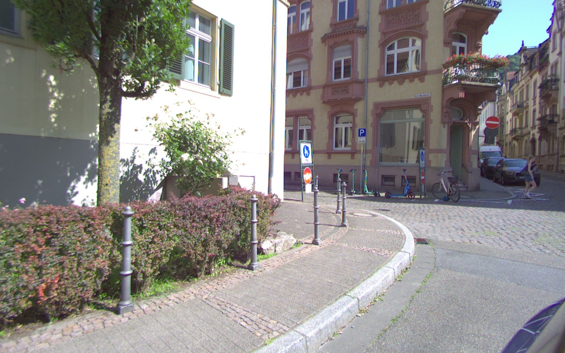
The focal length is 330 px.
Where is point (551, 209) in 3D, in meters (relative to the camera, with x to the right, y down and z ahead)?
(8.48, 1.01, 10.67)

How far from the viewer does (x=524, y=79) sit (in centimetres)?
4713

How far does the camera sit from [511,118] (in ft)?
183

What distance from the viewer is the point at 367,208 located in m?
11.0

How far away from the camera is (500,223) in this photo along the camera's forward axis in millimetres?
8365

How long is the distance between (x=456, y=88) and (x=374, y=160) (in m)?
4.94

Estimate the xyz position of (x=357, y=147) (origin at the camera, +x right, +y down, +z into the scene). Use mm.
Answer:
(4129, -1566, 18013)

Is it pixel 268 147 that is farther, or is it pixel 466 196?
pixel 466 196

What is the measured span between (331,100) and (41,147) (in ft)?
50.5

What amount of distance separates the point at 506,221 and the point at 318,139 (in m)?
11.7

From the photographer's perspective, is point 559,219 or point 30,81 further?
point 559,219

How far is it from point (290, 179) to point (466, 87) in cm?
1034

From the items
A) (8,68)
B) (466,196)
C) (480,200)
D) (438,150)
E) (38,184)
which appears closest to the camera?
(8,68)

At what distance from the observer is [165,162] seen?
16.7ft

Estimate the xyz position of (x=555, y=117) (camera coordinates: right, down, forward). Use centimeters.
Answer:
(2820, -590, 3465)

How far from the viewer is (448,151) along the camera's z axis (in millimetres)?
15829

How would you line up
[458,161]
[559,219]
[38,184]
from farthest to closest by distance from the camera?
[458,161] > [559,219] > [38,184]

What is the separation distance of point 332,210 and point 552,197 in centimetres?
1137

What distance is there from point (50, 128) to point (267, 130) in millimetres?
5923

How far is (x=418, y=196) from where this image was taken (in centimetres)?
1465

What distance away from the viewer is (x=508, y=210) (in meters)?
10.4

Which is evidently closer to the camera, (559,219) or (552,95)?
(559,219)

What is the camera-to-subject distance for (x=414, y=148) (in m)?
22.3
